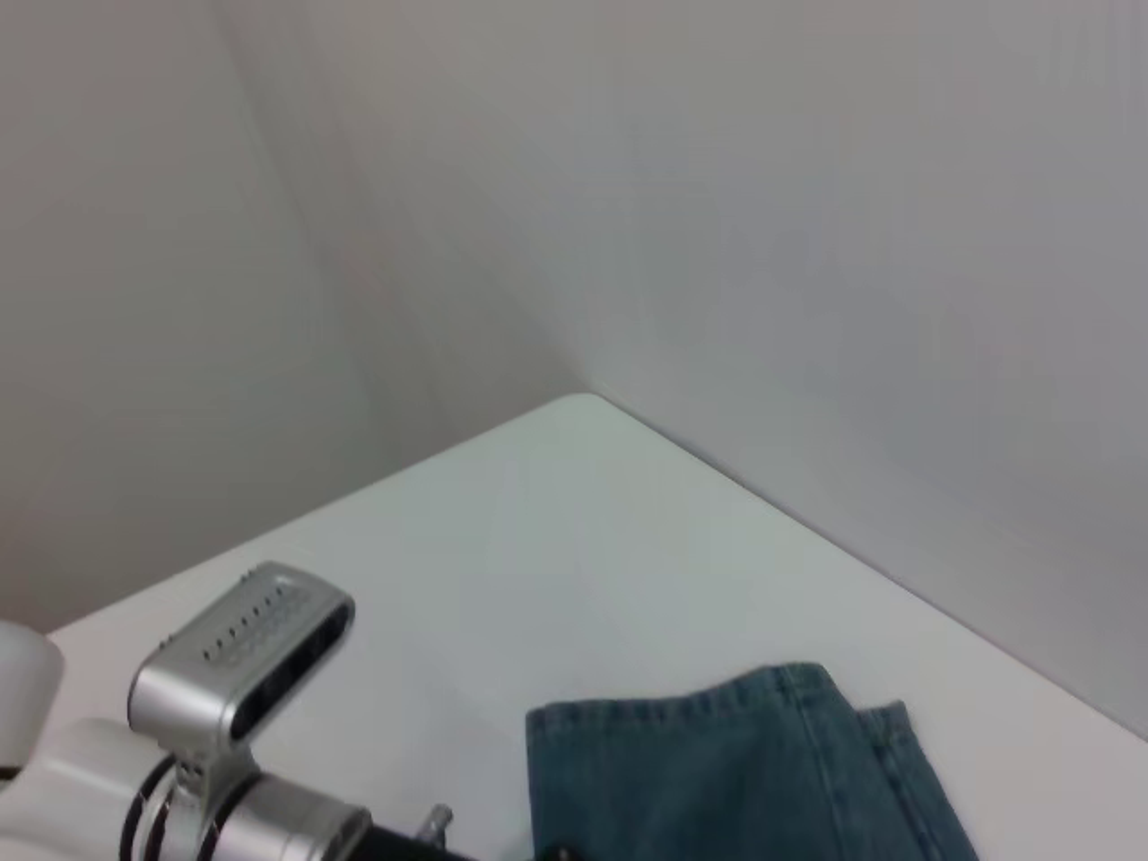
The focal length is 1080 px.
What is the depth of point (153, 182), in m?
1.29
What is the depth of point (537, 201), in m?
0.85
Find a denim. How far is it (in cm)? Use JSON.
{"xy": [759, 766], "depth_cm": 55.6}
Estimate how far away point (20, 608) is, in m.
1.45
